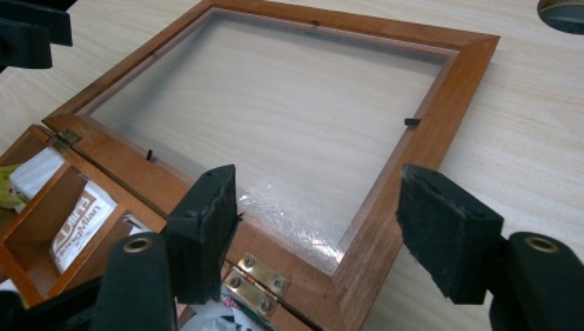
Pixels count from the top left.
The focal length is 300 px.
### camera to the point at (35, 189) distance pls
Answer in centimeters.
It's 19.2 centimeters away.

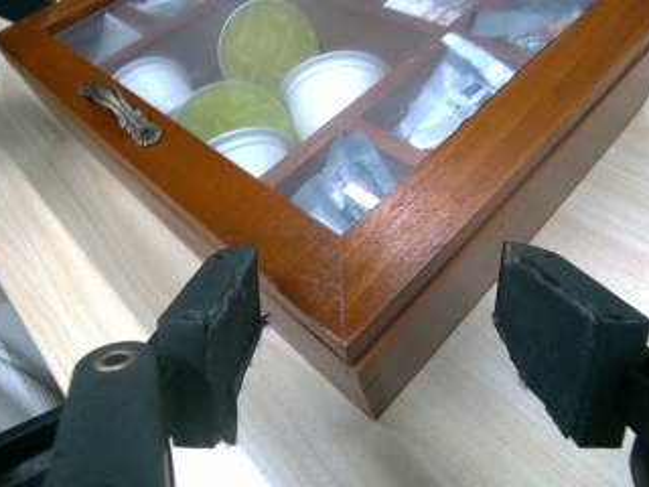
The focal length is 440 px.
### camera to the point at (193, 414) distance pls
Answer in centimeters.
It's 7.1 centimeters away.

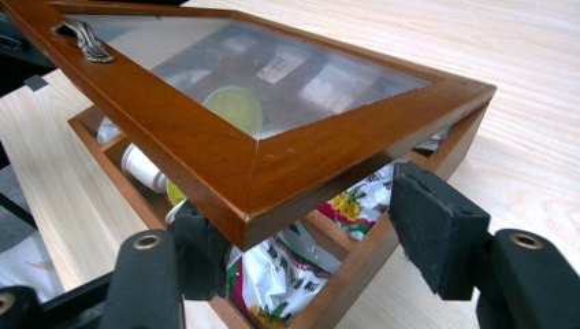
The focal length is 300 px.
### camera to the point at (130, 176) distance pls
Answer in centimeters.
It's 22.5 centimeters away.

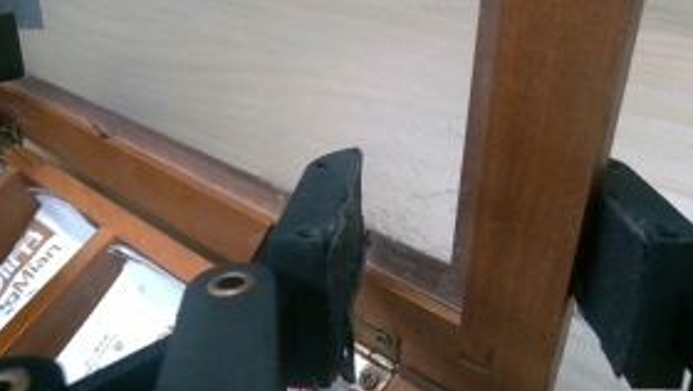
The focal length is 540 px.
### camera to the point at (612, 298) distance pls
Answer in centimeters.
It's 7.4 centimeters away.

